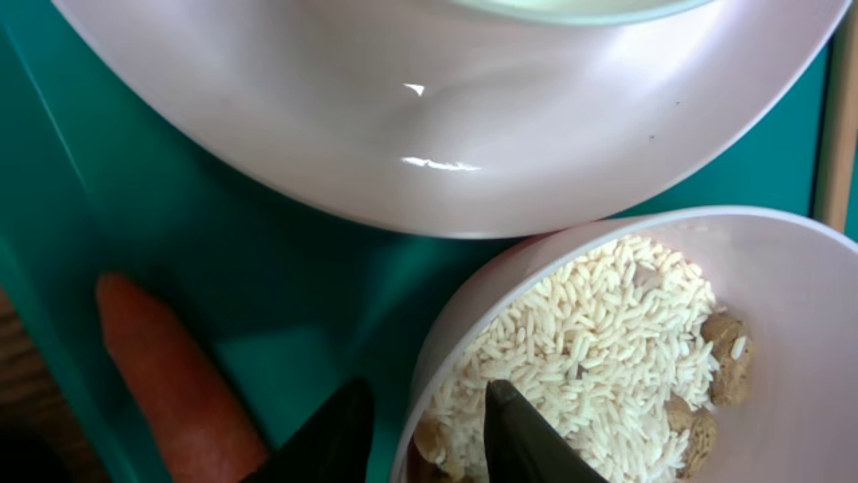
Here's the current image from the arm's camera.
**Question:** Were the photo reflected across its vertical midline, where would the rice at x=597, y=346 end up, left or right?
**Answer:** left

**Question:** Is the rice at x=597, y=346 in the direction the gripper goes when it moves right in the camera image?
**Answer:** yes

**Question:** If this photo were rotated 180 degrees, which would then sit nearer the bottom edge, the rice at x=597, y=346 or the carrot at x=212, y=450?
**Answer:** the rice

